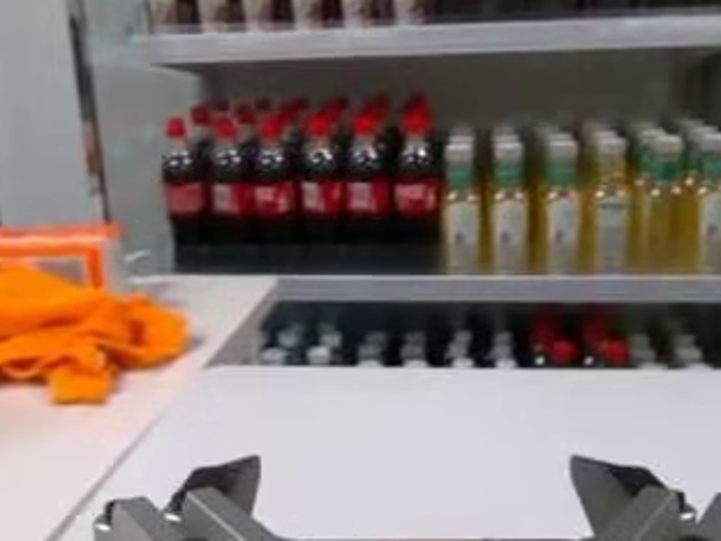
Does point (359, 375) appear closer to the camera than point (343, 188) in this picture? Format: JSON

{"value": true}

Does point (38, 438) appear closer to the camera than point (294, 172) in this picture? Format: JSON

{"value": true}

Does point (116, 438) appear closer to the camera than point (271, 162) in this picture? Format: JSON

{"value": true}

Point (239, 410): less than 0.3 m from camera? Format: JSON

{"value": false}

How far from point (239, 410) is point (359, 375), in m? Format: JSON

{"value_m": 0.10}

